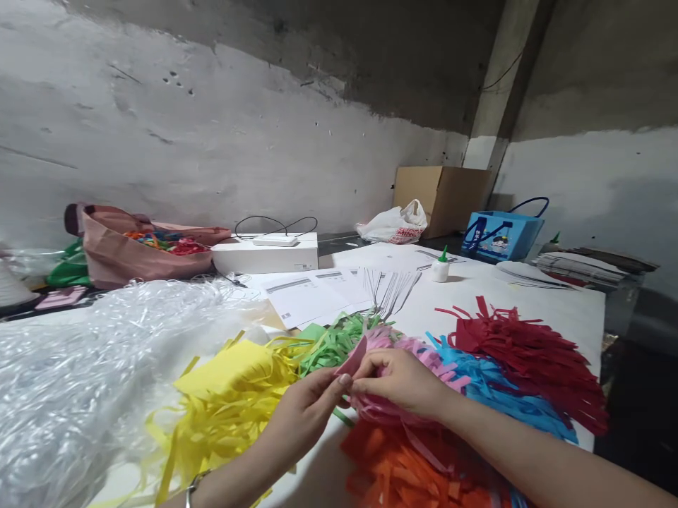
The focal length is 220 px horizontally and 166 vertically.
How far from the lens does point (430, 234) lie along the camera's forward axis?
132.5cm

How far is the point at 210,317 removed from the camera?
0.441 metres

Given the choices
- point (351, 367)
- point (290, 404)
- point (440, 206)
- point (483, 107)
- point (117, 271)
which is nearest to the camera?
point (290, 404)

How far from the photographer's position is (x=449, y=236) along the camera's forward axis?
58.23 inches

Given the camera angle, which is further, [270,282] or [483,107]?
[483,107]

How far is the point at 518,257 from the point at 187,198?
1.423m

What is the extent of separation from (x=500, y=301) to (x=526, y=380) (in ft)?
1.121

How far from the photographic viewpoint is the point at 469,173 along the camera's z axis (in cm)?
118.1

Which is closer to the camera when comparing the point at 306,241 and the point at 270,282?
the point at 270,282

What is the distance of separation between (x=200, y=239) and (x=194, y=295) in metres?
0.294

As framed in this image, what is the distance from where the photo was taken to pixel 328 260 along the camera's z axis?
0.944m

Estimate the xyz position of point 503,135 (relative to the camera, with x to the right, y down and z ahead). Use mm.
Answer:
(1076, -1032, 1354)

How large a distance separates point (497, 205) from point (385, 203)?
97.4cm

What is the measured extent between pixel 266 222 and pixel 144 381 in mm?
821

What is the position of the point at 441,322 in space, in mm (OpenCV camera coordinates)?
(253, 224, 529)

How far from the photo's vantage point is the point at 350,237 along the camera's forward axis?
1265 mm

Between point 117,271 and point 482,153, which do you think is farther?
point 482,153

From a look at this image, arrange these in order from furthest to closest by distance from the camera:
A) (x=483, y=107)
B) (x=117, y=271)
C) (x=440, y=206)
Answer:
1. (x=483, y=107)
2. (x=440, y=206)
3. (x=117, y=271)

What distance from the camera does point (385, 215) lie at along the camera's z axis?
1149 millimetres

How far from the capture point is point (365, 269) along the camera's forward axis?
32.26 inches

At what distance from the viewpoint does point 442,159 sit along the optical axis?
147.3 cm

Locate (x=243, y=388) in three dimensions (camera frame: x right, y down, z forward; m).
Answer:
(-0.143, 0.272, 0.359)

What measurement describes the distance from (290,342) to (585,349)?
2.059ft
